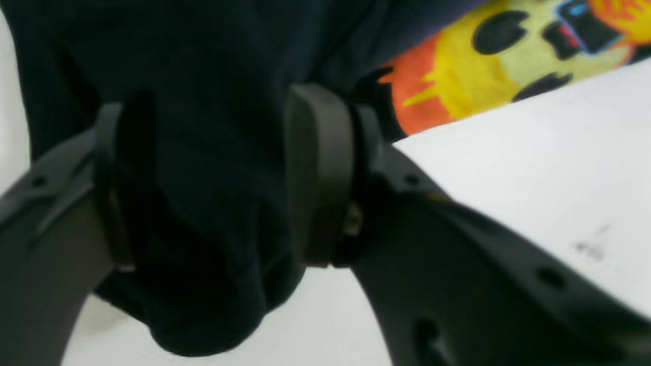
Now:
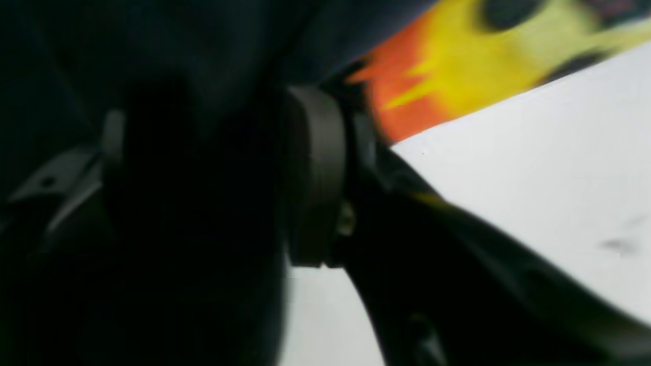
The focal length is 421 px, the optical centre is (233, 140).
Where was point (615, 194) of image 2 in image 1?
[584, 202]
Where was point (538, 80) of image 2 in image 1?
[509, 93]
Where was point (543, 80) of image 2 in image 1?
[513, 94]
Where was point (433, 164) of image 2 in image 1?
[432, 163]
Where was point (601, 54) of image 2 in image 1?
[557, 77]
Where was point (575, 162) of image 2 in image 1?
[549, 171]
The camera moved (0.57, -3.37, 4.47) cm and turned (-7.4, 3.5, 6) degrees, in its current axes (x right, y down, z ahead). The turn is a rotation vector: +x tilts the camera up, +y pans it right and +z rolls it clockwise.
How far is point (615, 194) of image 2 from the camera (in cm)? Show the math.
In image 1: (584, 202)
Lens distortion: small
With the camera's turn undone = (584, 202) rotated by (7.4, -3.5, -6) degrees = (542, 112)
Parallax in y = 112 - 194 = -82 px
Pixels from centre = 112 - 140 = -28 px
Depth = (focal length * move down - pixels from centre * move ahead) / parallax = (421 * (-3.37) - (-28) * 4.47) / (-82) = (-1418.77 - (-125.16)) / (-82) = -1293.61 / (-82) = 15.8 cm
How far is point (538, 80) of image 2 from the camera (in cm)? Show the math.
In image 1: (509, 93)
Lens distortion: small
With the camera's turn undone = (509, 93) rotated by (7.4, -3.5, -6) degrees = (471, 12)
Parallax in y = 12 - 80 = -68 px
Pixels from centre = 12 - 140 = -128 px
Depth = (focal length * move down - pixels from centre * move ahead) / parallax = (421 * (-3.37) - (-128) * 4.47) / (-68) = (-1418.77 - (-572.16)) / (-68) = -846.61 / (-68) = 12.5 cm
